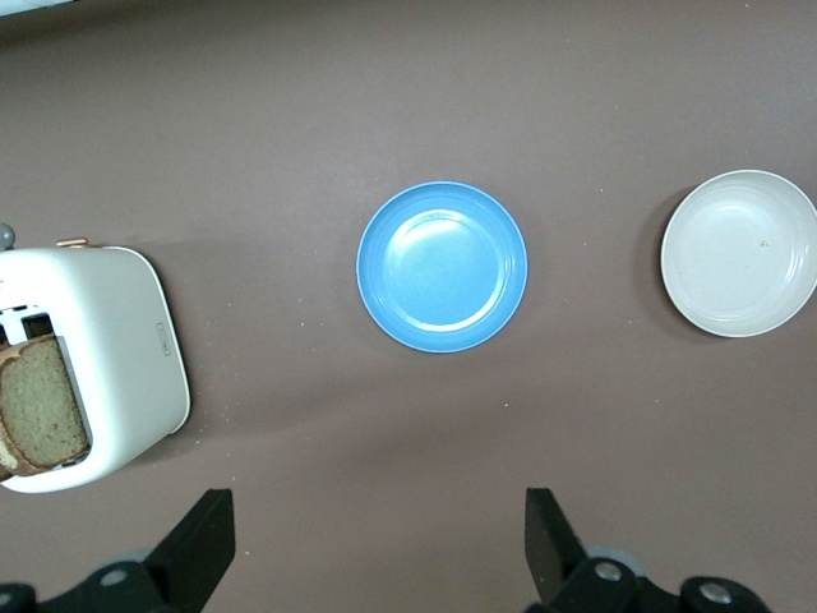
Panning which way, left or right, would carry the toaster out of view before it ever reaches the centre? -> Right.
Where should a highlight box go to cover the toaster, right or left? -> Left.
